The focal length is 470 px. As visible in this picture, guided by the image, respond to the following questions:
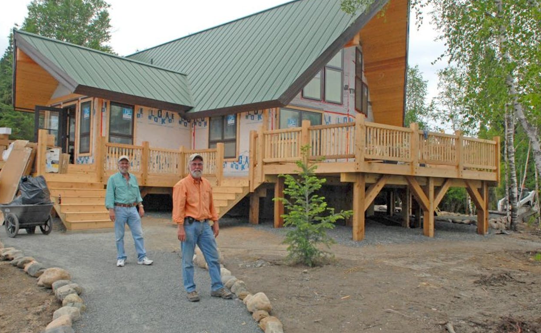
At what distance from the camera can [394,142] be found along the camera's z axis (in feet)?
35.8

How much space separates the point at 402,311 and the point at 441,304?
65cm

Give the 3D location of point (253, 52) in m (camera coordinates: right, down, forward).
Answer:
(-0.62, -4.26, 17.31)

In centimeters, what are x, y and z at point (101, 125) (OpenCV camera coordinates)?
(-548, -134, 1510)

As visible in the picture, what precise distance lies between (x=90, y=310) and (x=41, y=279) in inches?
46.9

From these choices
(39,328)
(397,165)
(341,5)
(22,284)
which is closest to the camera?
(39,328)

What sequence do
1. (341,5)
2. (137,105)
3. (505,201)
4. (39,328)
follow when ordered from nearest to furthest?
(39,328), (341,5), (137,105), (505,201)

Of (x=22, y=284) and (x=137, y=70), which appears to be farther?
(x=137, y=70)

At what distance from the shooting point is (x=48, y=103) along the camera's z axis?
1834cm

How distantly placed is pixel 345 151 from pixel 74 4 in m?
32.5

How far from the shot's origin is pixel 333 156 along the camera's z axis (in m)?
10.7

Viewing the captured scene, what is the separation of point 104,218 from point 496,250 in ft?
29.9

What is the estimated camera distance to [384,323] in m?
5.01

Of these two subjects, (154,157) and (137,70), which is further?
(137,70)

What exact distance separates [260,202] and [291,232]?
319 inches

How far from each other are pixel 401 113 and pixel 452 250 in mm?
9353

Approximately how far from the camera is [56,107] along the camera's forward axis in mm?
17342

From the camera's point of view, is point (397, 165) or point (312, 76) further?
point (312, 76)

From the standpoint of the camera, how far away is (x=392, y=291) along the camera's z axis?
6.22 m

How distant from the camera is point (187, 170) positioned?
14367mm

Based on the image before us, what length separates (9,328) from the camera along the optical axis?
4.52 metres

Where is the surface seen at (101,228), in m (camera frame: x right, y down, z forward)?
(-3.92, 1.44, 10.84)

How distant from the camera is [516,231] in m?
15.9
